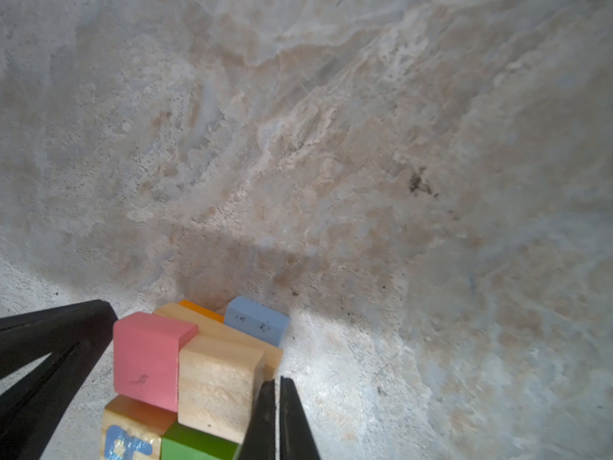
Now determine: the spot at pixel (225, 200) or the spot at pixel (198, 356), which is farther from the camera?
spot at pixel (225, 200)

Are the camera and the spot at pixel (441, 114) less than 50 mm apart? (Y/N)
N

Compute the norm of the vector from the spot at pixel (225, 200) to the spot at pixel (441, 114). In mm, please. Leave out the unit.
101

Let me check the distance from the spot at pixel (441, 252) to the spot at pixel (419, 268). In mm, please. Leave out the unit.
11

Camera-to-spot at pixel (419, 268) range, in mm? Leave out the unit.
119

